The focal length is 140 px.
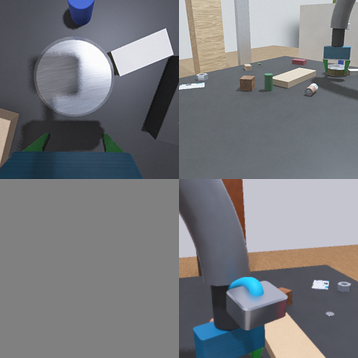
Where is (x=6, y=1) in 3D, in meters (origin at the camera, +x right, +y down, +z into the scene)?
(-0.097, -0.102, 0.151)

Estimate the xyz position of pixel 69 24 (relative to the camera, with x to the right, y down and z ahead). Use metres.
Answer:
(-0.025, -0.078, 0.160)

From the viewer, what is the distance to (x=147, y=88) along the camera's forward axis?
0.595 ft

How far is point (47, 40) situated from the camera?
0.532 feet

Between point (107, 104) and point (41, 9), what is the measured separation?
14.2cm

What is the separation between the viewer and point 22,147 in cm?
19.0

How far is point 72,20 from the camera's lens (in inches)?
6.25

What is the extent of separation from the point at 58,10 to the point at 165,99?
0.538ft

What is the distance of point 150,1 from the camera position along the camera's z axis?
159 millimetres

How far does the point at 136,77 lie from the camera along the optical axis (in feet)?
0.582

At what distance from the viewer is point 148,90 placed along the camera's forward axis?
0.182m

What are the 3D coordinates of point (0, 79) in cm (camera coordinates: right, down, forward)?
(-11.4, -1.3, 16.9)

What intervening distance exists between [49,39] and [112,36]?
7.7cm

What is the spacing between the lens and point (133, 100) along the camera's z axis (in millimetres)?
184

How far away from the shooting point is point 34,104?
0.585ft
